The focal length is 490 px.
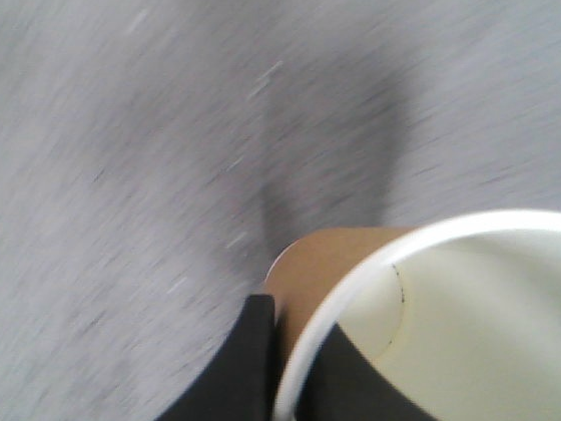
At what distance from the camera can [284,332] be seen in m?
0.10

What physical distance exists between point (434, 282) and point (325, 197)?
94mm

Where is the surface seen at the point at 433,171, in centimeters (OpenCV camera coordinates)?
(7.9, -2.0, 25.6)

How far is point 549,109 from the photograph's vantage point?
0.26 metres

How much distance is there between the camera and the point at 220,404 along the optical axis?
7.3cm

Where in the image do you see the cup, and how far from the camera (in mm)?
(492, 323), 145 mm

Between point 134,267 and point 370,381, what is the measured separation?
19.0 centimetres

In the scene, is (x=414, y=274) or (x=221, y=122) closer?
(x=414, y=274)

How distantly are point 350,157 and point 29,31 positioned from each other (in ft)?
0.57

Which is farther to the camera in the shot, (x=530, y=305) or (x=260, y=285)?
(x=260, y=285)

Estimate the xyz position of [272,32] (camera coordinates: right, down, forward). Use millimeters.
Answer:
(-4, -93, 257)

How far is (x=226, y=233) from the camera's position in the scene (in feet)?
0.83

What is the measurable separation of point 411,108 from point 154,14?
0.465 feet

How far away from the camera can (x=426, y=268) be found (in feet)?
0.57

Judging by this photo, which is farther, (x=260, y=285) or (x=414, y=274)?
(x=260, y=285)

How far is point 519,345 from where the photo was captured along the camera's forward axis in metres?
0.14

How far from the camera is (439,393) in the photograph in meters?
0.15

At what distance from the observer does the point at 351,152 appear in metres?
0.26
